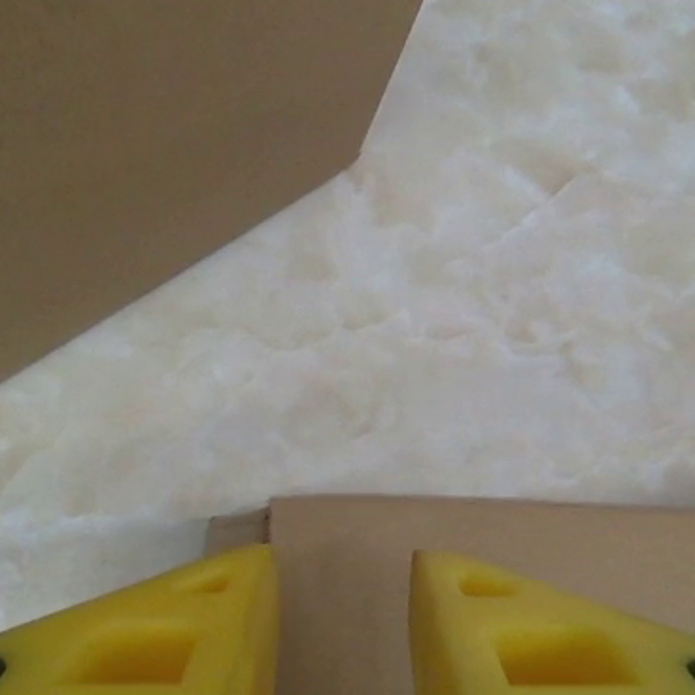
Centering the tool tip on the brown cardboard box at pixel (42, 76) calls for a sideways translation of 6.1 cm to the left.
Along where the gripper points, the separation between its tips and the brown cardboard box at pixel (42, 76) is 8.6 cm.
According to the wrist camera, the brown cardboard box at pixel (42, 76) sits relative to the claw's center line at 5.0 cm up.
